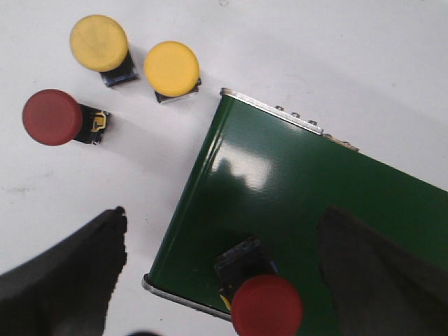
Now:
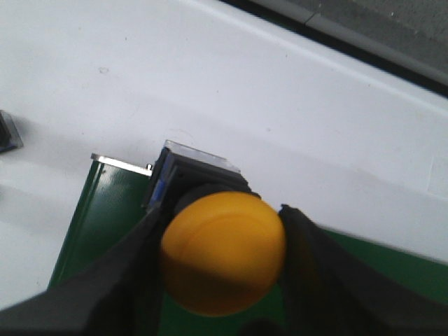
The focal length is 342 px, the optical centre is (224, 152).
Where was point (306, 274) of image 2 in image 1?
on the gripper
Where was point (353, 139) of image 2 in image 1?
out of view
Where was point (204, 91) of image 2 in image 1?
[328, 36]
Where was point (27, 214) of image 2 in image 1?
[143, 148]
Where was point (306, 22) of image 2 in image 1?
out of view
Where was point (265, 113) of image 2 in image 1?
[392, 66]
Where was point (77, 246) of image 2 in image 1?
[205, 182]
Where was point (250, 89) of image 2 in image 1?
[378, 39]
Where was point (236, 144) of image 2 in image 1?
[357, 99]
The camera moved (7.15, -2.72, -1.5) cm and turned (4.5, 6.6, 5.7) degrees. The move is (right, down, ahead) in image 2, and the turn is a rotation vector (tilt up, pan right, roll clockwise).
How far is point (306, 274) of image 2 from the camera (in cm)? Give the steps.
In image 1: it moves with the camera, so can't triangulate
Depth ≈ 9.4 cm
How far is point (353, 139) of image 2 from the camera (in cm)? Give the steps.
In image 1: out of view, so can't triangulate
Depth ≈ 39.8 cm
